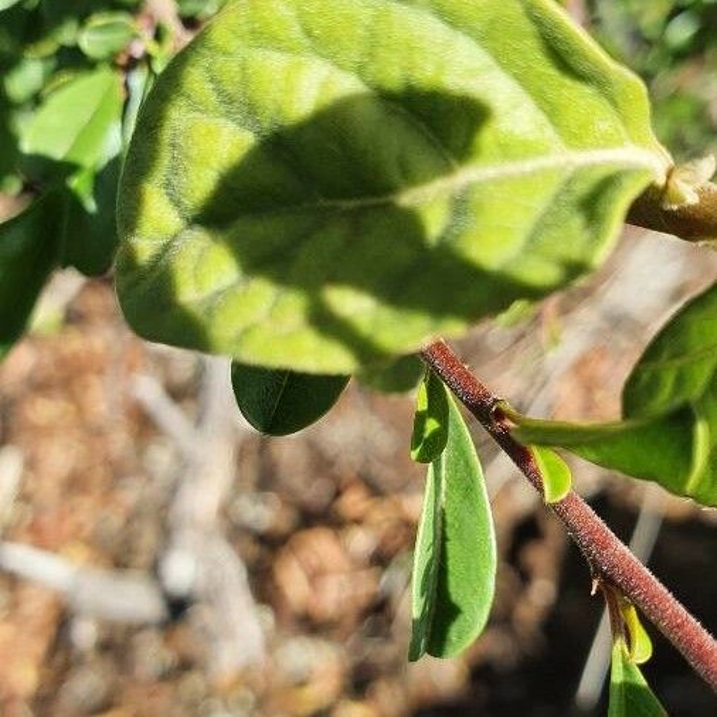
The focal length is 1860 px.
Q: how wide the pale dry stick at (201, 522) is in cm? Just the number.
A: 2.5
